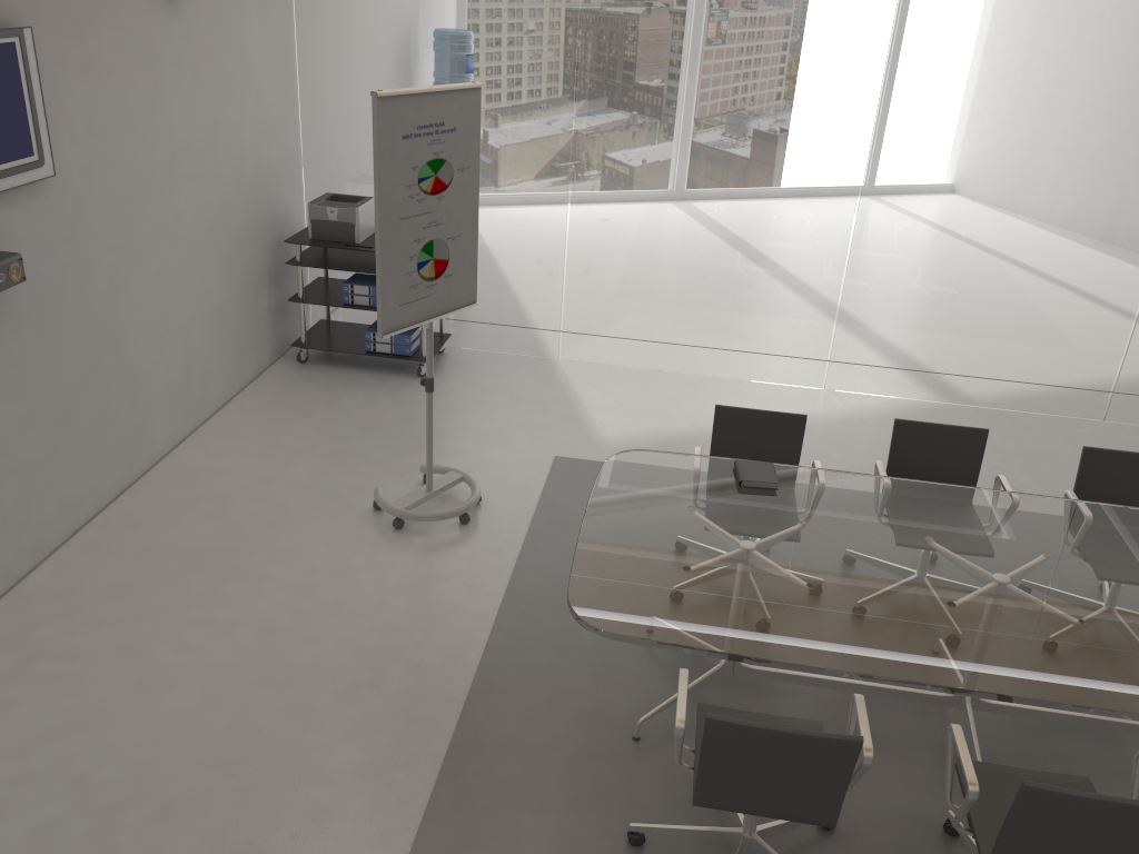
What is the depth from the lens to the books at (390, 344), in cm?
674.9
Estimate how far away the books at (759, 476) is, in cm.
409.4
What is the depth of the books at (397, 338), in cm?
671.9
